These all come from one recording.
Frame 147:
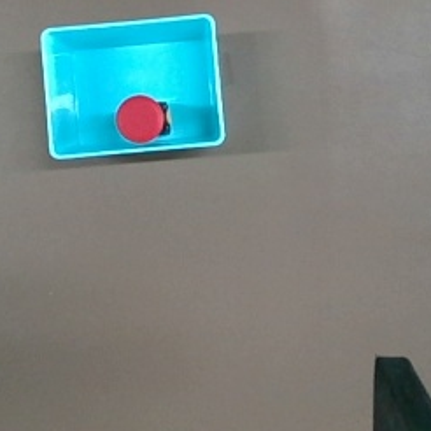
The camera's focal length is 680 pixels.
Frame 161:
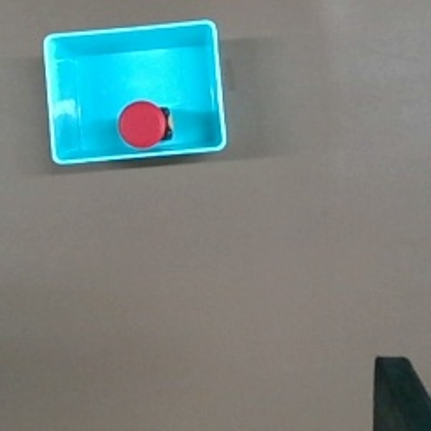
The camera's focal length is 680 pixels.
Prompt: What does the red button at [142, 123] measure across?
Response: around 4.2 centimeters

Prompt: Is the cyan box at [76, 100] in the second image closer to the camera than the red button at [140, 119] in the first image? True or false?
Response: false

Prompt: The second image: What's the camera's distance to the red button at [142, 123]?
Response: around 54.5 centimeters

